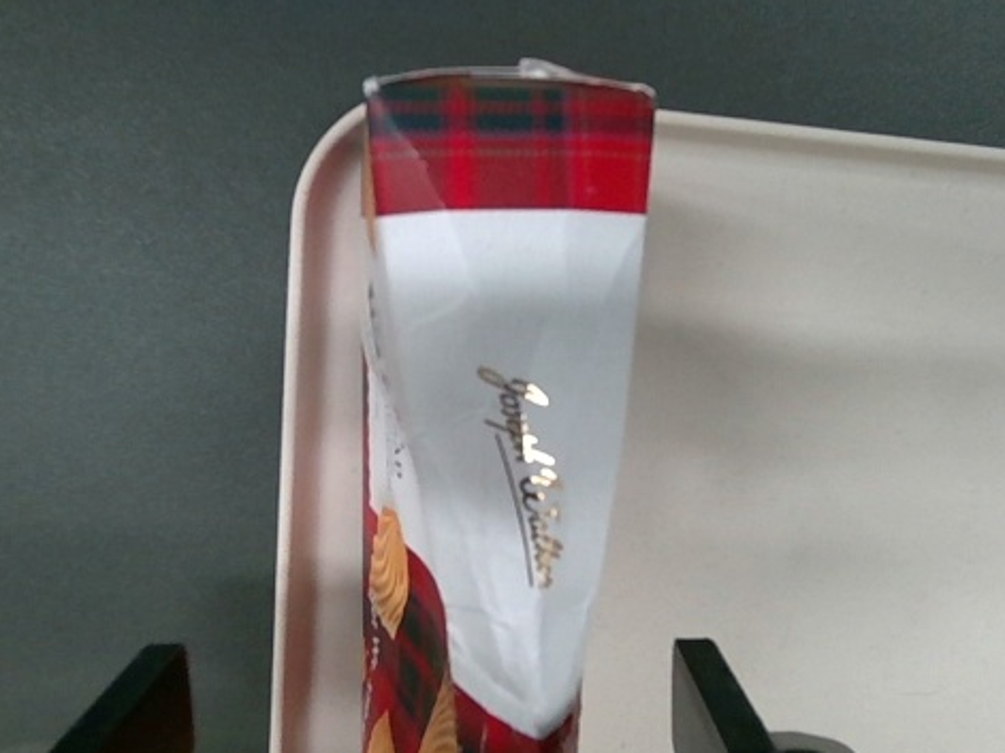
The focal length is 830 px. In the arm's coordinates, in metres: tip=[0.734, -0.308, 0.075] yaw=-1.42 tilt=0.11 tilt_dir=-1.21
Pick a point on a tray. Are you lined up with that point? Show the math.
Tray: pixel (905, 500)
Going straight down, the gripper lands at: (425, 649)
Offset right in the picture ≈ 0.148 m
Offset up in the picture ≈ 0.004 m
Picture right, in the arm's axes = (cos(yaw), sin(yaw)) = (cos(-1.42), sin(-1.42)) = (0.150, -0.989)
Picture up, in the arm's axes = (-sin(yaw), cos(yaw)) = (0.989, 0.150)
Move = offset right × picture right + offset up × picture up = 0.148 × (0.150, -0.989) + 0.004 × (0.989, 0.150) = (0.026, -0.146) m
New position = tip + move = (0.734, -0.308) + (0.026, -0.146) = (0.760, -0.454) m
Length of the move = √(0.026² + (-0.146)²) = 0.148 m
Lined up (within 0.02 m)? 0.148 ≥ 0.02, so no
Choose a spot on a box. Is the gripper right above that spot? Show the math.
Box: pixel (493, 500)
Going straight down, the gripper lands at: (425, 649)
Offset right in the picture ≈ 0.009 m
Offset up in the picture ≈ 0.044 m
Picture right, in the arm's axes = (cos(yaw), sin(yaw)) = (cos(-1.42), sin(-1.42)) = (0.150, -0.989)
Picture up, in the arm's axes = (-sin(yaw), cos(yaw)) = (0.989, 0.150)
Move = offset right × picture right + offset up × picture up = 0.009 × (0.150, -0.989) + 0.044 × (0.989, 0.150) = (0.045, -0.002) m
New position = tip + move = (0.734, -0.308) + (0.045, -0.002) = (0.779, -0.310) m
Length of the move = √(0.045² + (-0.002)²) = 0.045 m
Lined up (within 0.02 m)? 0.045 ≥ 0.02, so no
